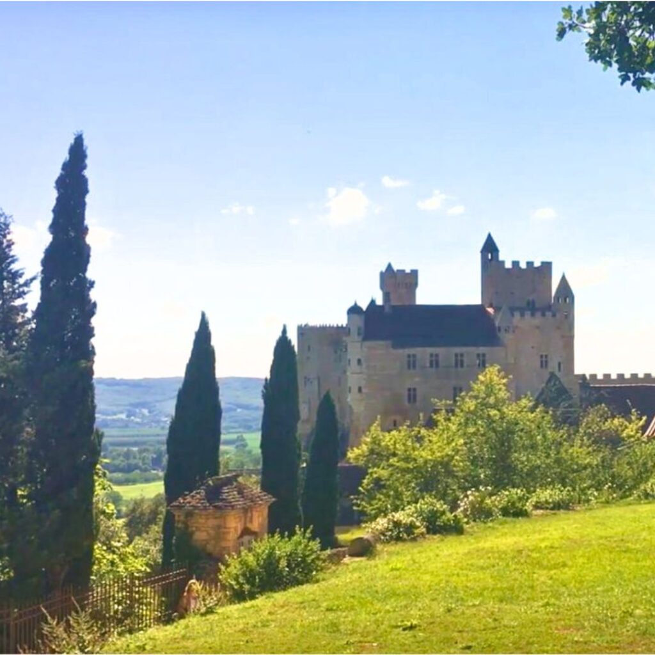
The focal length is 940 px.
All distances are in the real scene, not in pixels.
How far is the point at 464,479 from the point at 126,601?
18.8m

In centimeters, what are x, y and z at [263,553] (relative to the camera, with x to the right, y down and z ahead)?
(-119, 422, 1756)

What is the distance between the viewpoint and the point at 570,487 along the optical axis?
31.0 metres

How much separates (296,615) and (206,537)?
9.35 meters

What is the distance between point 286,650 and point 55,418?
14080mm

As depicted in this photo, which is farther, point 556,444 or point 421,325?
point 421,325

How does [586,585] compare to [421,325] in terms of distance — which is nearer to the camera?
[586,585]

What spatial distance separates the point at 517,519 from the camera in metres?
24.7

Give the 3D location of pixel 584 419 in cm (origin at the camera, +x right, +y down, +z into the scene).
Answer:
(1349, 484, 4928)

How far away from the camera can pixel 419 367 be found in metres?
73.1

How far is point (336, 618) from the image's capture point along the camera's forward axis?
13148 millimetres

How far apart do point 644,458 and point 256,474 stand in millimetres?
46230

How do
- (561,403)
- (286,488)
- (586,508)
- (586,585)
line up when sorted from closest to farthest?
(586,585), (586,508), (286,488), (561,403)

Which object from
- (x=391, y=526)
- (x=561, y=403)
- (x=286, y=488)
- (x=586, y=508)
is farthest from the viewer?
(x=561, y=403)

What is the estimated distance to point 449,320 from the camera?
74.9m

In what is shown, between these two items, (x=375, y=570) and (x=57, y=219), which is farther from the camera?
(x=57, y=219)

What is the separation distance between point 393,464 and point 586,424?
47.7ft

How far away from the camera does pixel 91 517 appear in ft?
77.5

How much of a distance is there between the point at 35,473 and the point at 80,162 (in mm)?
8615

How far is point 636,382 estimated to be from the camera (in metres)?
76.8

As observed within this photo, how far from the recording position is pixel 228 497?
76.5 ft

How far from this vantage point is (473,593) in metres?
14.2

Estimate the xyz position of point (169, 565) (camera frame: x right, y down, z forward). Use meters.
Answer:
(-4.29, 6.43, 25.47)
